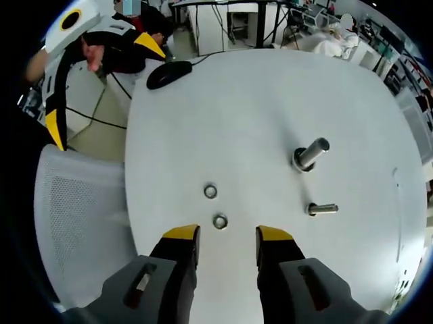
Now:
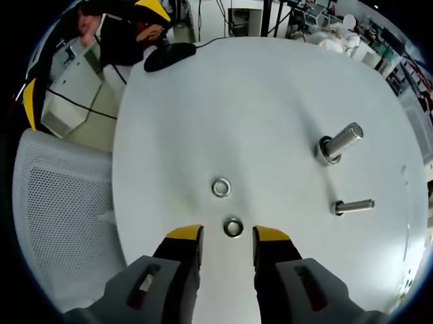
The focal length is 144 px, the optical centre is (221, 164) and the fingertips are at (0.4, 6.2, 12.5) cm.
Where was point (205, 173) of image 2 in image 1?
[199, 180]
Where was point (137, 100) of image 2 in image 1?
[143, 117]
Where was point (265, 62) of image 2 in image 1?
[254, 78]
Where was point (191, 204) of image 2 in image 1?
[187, 205]
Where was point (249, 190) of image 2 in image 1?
[233, 193]
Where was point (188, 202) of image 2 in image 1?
[186, 203]
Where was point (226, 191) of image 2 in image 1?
[215, 194]
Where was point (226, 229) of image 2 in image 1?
[215, 223]
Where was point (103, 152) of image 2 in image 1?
[116, 162]
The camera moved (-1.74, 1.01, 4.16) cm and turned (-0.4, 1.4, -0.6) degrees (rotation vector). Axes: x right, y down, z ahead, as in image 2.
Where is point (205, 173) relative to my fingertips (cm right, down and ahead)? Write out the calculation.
In image 1: (199, 180)
Lens distortion: small
With the camera's turn undone = (199, 180) rotated by (0.4, -1.4, 0.6) degrees = (195, 179)
Parallax in x = 195 - 205 = -10 px
Pixels from centre = 195 - 221 = -26 px
Depth = (focal length * move right - pixels from centre * move ahead) / parallax = (144 * (-1.74) - (-26) * 4.16) / (-10) = (-250.56 - (-108.16)) / (-10) = -142.4 / (-10) = 14.2 cm
Right of the camera = (x - centre x) * depth / focal length = (205 - 221) * 14.2 / 144 = -1.6 cm
Down from the camera = (y - centre y) * depth / focal length = (173 - 164) * 14.2 / 144 = 0.9 cm
Offset = (right, down, depth) - fingertips = (-1.6, 0.9, 14.2) - (0.4, 6.2, 12.5) = (-2.0, -5.3, 1.7) cm
Between the fingers? no
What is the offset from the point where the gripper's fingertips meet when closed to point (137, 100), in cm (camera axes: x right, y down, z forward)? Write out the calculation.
In image 1: (143, 117)
Lens distortion: too large to triangulate
Depth ≈ 18.7 cm
Right of the camera ≈ -13.5 cm
Down from the camera ≈ -10.3 cm
Offset = (right, down, depth) - fingertips = (-13.5, -10.3, 18.7) - (0.4, 6.2, 12.5) = (-13.9, -16.5, 6.2) cm
Between the fingers? no
